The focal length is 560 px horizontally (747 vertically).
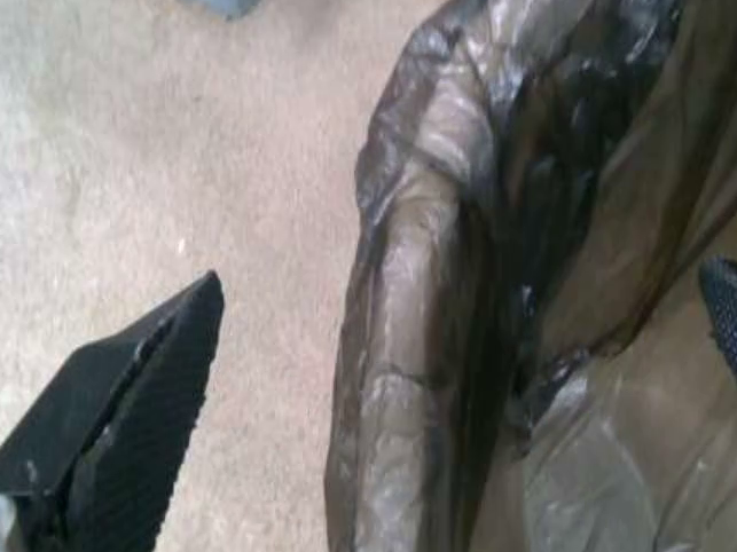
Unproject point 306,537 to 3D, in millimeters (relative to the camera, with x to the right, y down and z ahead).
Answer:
(-36, 118, 342)

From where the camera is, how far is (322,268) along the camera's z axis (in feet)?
1.312

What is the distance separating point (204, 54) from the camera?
0.467 m

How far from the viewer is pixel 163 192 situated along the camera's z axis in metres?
0.427

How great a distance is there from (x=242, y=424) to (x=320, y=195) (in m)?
0.135

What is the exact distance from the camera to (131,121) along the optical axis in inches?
17.69

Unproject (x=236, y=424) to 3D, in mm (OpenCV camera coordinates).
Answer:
(-84, 71, 368)

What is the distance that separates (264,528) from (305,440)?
0.150 ft

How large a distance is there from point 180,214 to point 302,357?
0.414 feet

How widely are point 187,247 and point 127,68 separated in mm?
141

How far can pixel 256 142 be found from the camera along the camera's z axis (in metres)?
0.438

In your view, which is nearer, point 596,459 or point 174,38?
point 596,459

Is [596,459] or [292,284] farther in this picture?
[292,284]

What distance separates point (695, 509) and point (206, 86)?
0.409 m

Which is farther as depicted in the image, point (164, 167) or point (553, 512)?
point (164, 167)

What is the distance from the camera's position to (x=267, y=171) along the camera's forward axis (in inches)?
16.88

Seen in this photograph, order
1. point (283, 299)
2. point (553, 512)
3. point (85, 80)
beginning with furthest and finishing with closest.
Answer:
1. point (85, 80)
2. point (283, 299)
3. point (553, 512)

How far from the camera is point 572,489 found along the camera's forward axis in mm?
321

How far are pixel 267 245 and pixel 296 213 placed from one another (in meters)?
0.027

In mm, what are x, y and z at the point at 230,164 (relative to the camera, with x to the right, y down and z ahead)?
(-103, -64, 433)

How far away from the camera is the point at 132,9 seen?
0.486 metres

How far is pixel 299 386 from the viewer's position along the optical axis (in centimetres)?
37.4

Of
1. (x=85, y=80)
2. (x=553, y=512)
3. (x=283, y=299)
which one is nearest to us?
(x=553, y=512)
